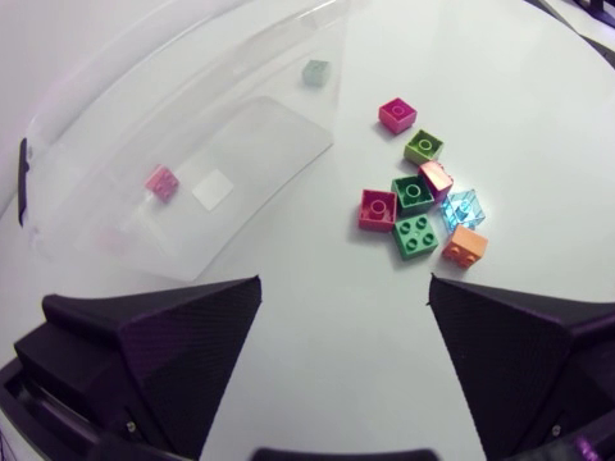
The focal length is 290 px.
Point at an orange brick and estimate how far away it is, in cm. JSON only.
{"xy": [465, 247], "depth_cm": 23.1}
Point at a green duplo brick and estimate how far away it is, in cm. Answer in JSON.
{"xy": [409, 186], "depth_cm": 27.0}
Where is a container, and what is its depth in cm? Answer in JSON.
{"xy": [200, 101], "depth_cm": 12.9}
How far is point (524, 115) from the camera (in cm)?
34.2
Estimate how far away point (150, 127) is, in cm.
11.6
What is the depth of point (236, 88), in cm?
16.1
